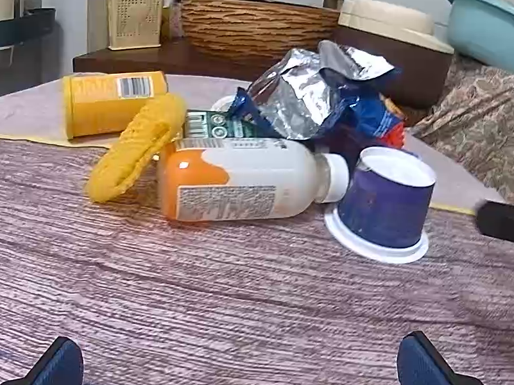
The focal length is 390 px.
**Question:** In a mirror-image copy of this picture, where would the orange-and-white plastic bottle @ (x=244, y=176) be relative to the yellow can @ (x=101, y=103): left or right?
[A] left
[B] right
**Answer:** [A]

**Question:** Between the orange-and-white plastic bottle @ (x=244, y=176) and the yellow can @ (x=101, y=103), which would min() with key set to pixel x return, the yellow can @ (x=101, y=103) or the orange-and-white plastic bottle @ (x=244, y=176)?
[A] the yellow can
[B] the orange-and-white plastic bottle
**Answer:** [A]

